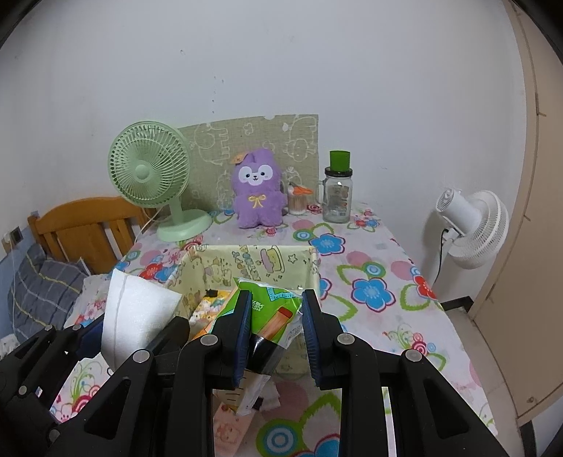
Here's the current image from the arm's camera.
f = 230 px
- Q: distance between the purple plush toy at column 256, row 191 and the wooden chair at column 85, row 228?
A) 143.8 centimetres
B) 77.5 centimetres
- B) 77.5 centimetres
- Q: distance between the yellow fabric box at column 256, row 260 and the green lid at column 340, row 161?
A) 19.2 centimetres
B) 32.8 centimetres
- B) 32.8 centimetres
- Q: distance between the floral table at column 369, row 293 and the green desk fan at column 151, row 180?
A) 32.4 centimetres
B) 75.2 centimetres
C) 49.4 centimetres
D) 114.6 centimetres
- C) 49.4 centimetres
